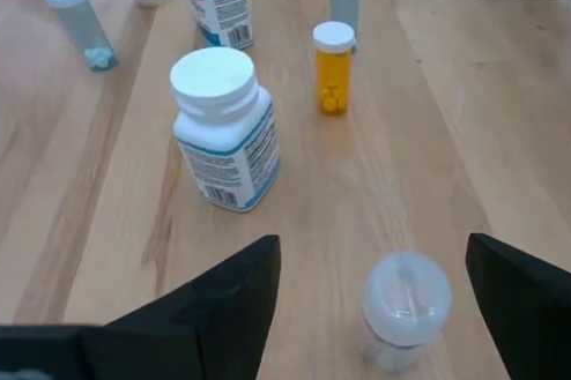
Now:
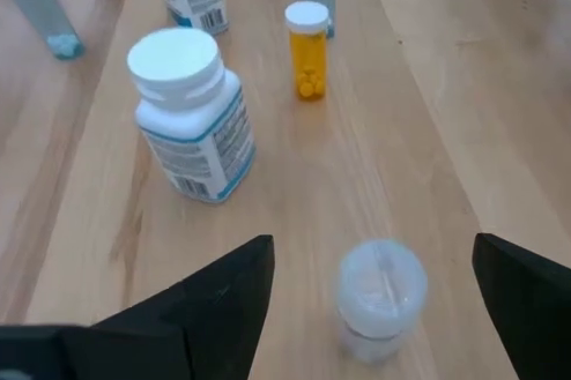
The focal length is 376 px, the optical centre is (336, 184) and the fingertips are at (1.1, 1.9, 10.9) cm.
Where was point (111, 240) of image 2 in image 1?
[143, 245]
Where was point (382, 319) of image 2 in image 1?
[406, 327]
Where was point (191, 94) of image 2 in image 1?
[227, 109]
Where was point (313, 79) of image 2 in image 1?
[336, 94]
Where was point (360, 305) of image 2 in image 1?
[385, 313]
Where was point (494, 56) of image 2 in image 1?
[510, 76]
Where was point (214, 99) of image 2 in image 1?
[248, 114]
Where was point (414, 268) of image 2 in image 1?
[440, 281]
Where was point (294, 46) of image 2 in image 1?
[319, 64]
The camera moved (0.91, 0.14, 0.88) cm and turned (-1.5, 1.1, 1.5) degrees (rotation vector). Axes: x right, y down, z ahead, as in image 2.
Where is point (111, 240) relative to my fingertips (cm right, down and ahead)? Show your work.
In image 1: (143, 245)
Lens distortion: small
With the camera's turn undone = (143, 245) rotated by (1.5, -1.1, -1.5) degrees = (136, 241)
Shift in x = 136 − 111 = 25 px
Pixels from centre = 136 − 336 = -200 px
Depth = (focal length × move right − pixels from centre × move ahead) / shift = (376 × 0.91 − (-200) × 0.88) / 25 = (342.16 − (-176)) / 25 = 518.16 / 25 = 20.7 cm
Right of the camera = (x − centre x) × depth / focal length = (111 − 336) × 20.7 / 376 = -12.4 cm
Down from the camera = (y − centre y) × depth / focal length = (240 − 184) × 20.7 / 376 = 3.1 cm
Offset = (right, down, depth) − fingertips = (-12.4, 3.1, 20.7) − (1.1, 1.9, 10.9) = (-13.5, 1.2, 9.8) cm
Between the fingers? no
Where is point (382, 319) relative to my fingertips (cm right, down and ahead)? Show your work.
In image 1: (406, 327)
Lens distortion: small, but there's too little parallax to triangulate reliably
Depth ≈ 13.1 cm
Right of the camera = (x − centre x) × depth / focal length = (382 − 336) × 13.1 / 376 = 1.6 cm
Down from the camera = (y − centre y) × depth / focal length = (319 − 184) × 13.1 / 376 = 4.7 cm
Offset = (right, down, depth) − fingertips = (1.6, 4.7, 13.1) − (1.1, 1.9, 10.9) = (0.5, 2.8, 2.2) cm
Between the fingers? no
